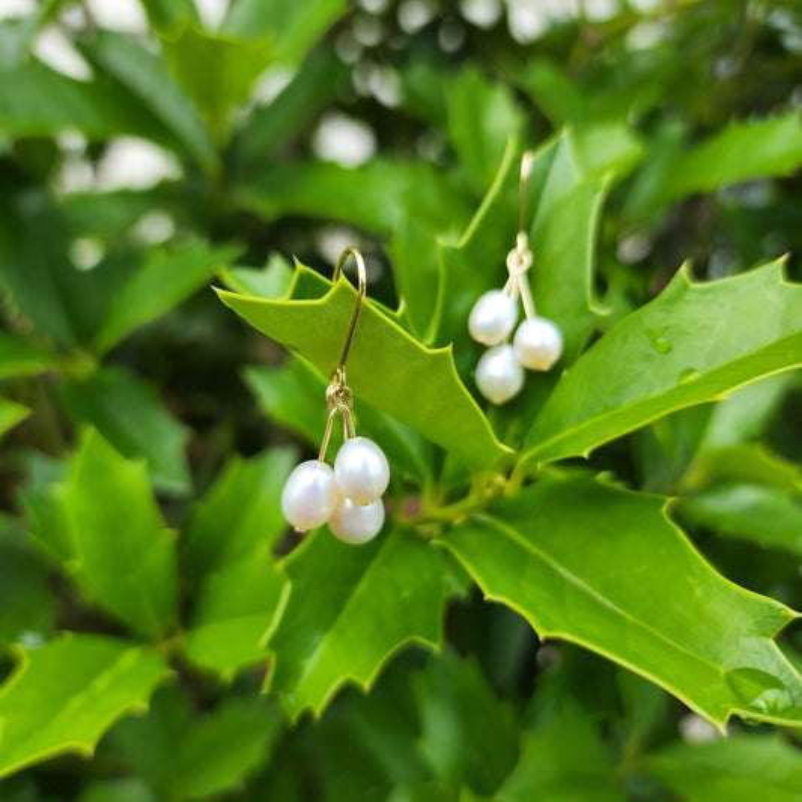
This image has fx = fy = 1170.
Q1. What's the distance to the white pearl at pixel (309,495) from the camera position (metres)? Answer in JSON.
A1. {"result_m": 0.125}

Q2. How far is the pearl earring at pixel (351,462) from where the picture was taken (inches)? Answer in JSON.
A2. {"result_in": 4.9}

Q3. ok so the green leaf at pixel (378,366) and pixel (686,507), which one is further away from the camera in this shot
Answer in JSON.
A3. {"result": "pixel (686,507)"}

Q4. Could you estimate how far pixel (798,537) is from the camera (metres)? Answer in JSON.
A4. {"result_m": 0.166}

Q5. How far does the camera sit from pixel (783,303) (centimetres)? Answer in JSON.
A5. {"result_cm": 12.4}

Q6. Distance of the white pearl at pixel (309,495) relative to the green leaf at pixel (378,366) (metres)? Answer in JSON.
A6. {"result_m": 0.017}

